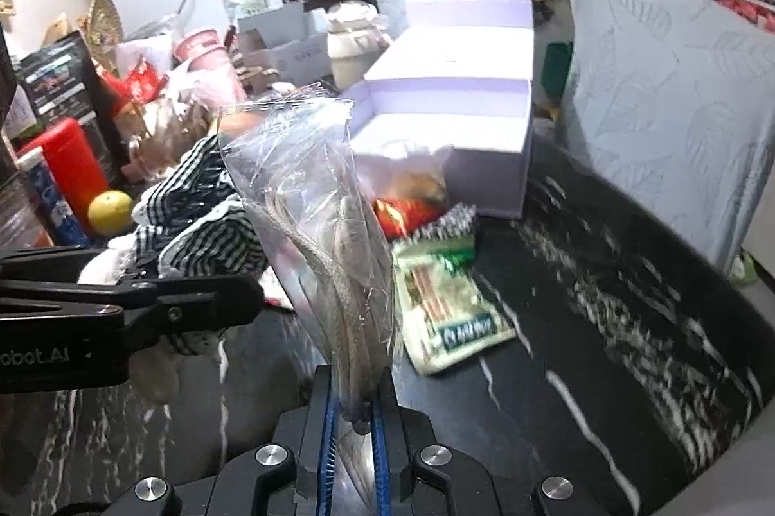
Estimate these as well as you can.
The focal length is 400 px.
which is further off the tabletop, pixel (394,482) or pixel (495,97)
pixel (394,482)
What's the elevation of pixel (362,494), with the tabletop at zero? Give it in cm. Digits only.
0.0
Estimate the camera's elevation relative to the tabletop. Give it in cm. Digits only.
18.3
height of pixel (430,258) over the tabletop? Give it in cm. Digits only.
2.9
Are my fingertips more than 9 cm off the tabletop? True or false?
false
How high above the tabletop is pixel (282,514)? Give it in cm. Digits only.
11.0
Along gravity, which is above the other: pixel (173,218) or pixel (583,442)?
pixel (173,218)
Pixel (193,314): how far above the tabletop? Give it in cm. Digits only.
10.4
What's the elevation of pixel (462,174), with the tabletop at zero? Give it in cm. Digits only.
3.5
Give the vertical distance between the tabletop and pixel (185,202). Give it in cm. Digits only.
11.7
